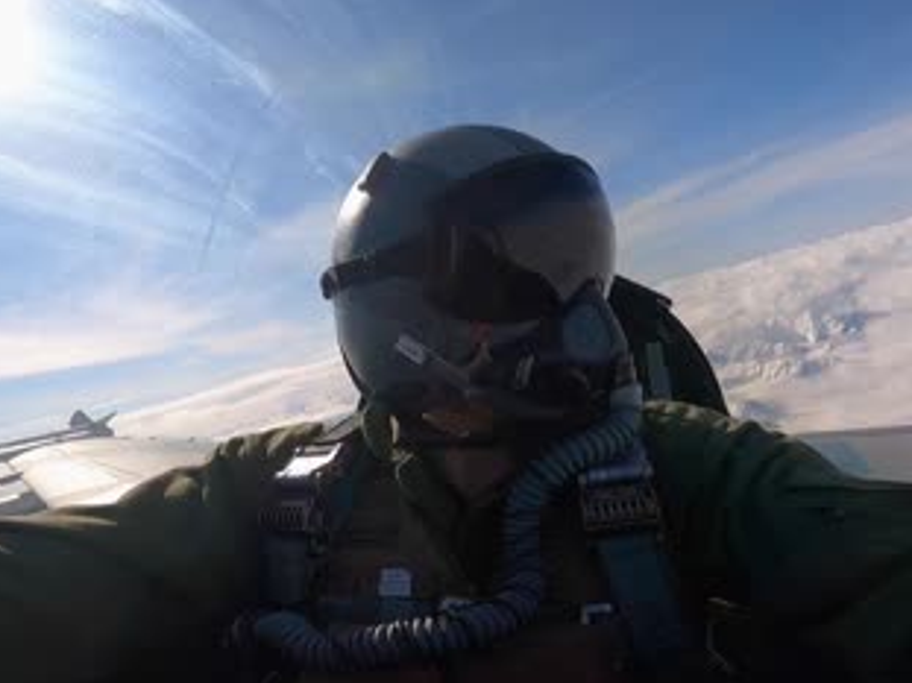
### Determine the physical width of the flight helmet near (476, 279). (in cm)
29.0 centimetres

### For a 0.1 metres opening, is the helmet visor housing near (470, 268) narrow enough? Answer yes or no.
No

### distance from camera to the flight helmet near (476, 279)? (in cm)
76.2 centimetres

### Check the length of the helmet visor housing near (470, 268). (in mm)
274 millimetres

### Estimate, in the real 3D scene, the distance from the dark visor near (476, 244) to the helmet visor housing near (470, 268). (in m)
0.022 metres

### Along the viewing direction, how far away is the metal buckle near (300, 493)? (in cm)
74.4 centimetres

